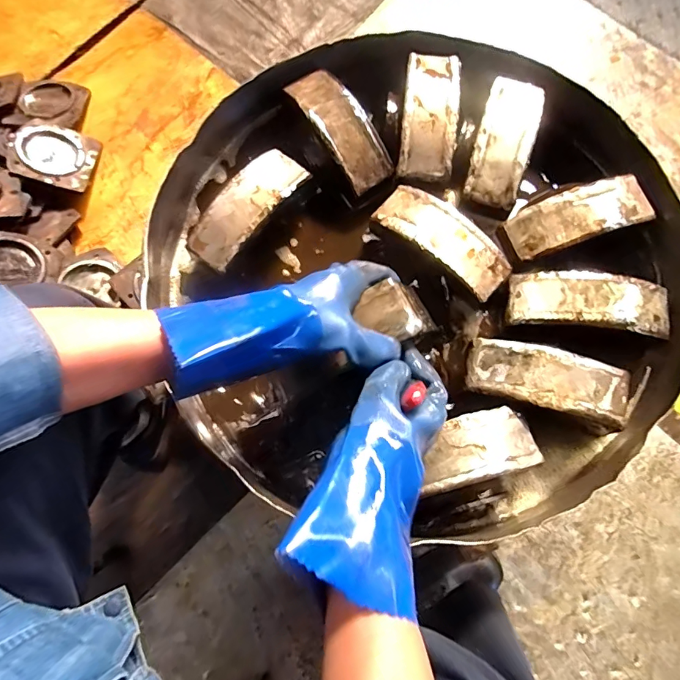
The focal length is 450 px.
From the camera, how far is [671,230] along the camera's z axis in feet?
1.661

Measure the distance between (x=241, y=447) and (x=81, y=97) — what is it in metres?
1.008

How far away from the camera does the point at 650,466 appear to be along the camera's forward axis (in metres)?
0.762

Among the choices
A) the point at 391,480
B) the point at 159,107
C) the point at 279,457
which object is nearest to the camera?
the point at 391,480

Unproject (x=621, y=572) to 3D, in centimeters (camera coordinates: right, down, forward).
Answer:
(46.4, 38.2, 73.6)

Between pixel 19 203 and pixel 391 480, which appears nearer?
pixel 391 480

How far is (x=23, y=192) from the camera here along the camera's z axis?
0.863m

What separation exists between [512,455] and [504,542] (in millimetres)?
405

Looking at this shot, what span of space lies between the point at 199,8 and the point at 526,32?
0.810m

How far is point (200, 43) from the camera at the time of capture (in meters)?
1.106

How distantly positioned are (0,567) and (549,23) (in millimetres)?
1423

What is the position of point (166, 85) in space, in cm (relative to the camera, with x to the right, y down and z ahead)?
(-41.9, -61.1, 107.6)

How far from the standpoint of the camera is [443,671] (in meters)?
0.327

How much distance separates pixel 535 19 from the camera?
107.9 centimetres

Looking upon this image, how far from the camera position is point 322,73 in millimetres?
542

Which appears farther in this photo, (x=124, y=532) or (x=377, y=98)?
(x=124, y=532)

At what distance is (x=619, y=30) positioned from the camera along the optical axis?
105.4cm

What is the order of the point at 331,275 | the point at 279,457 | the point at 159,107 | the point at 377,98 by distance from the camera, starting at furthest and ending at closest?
the point at 159,107 → the point at 377,98 → the point at 279,457 → the point at 331,275

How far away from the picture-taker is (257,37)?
3.640 ft

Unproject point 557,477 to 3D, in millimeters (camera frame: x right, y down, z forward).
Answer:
(236, 149, 485)

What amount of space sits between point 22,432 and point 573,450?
1.689 ft

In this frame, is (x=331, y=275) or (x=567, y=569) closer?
(x=331, y=275)

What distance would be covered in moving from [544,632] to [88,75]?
1.498m
